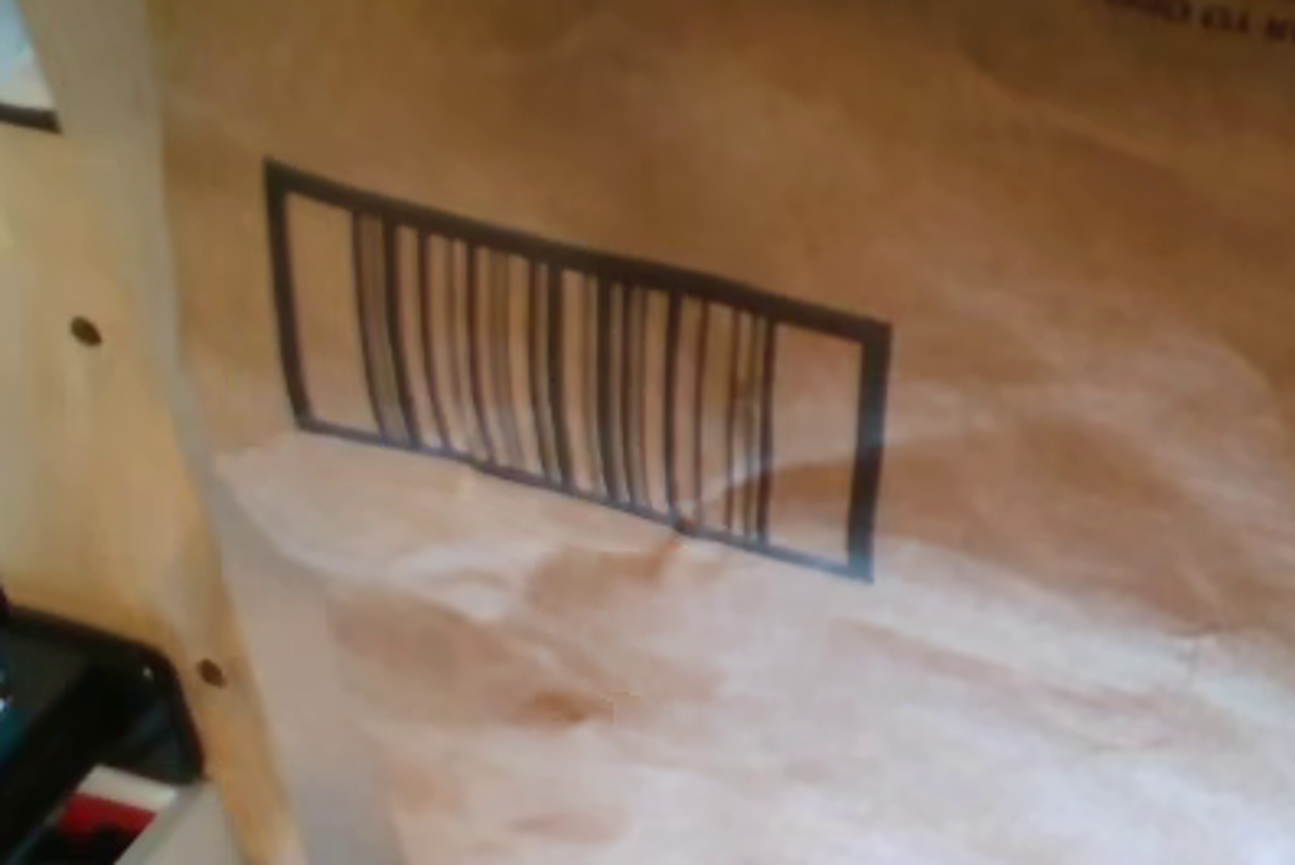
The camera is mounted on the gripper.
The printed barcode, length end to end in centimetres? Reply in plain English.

The actual length of the printed barcode is close to 7.4 cm.

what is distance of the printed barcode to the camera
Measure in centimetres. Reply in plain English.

The printed barcode has a depth from the camera of 21.8 cm.

